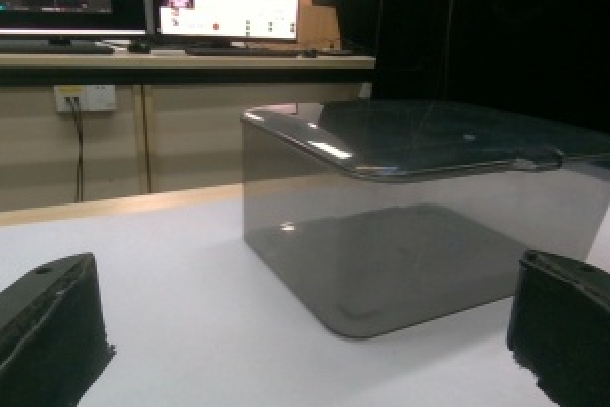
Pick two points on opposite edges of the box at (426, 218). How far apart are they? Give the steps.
Actual span ≈ 24.6 cm
Edges: (244, 218), (602, 218)
Apparent span = 602 − 244 = 358 px
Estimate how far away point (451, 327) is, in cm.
25.7
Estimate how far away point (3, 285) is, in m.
0.280
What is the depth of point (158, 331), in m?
0.244
